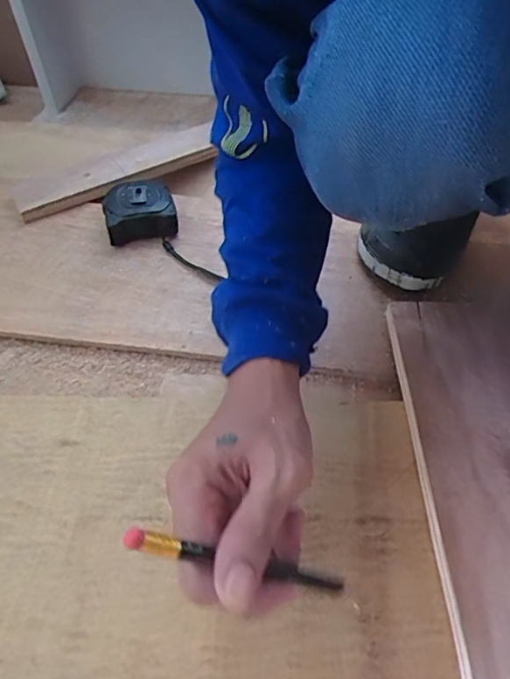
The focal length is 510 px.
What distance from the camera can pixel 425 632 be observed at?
363 mm

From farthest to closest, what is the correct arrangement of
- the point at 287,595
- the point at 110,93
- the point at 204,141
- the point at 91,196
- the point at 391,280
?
the point at 110,93 > the point at 204,141 > the point at 91,196 > the point at 391,280 > the point at 287,595

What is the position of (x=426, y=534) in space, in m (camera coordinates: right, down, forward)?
(0.131, 0.148, 0.402)

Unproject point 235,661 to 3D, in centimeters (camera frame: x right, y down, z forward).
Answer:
(-1.3, 21.3, 35.2)

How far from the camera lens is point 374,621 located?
367 mm

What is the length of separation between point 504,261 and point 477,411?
10.28 inches

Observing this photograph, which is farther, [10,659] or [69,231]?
[69,231]

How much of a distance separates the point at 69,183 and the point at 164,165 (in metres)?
0.128

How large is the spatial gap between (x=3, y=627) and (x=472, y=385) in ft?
1.335

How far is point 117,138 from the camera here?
0.769m

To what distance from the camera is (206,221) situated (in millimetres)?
656

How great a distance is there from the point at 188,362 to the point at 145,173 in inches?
11.95

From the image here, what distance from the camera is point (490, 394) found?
1.489 feet

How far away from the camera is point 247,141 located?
38.4 centimetres

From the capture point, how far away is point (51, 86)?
0.919 meters

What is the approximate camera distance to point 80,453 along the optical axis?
43.6 centimetres

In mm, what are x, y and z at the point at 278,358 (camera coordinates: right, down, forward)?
(15, 12, 321)

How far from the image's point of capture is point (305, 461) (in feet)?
0.881

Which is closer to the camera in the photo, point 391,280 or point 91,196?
point 391,280

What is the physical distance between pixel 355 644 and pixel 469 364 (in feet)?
0.824

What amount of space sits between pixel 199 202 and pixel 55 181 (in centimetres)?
18.9

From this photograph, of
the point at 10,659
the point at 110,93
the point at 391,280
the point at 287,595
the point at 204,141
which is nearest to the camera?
the point at 287,595

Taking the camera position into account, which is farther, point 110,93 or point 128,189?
point 110,93
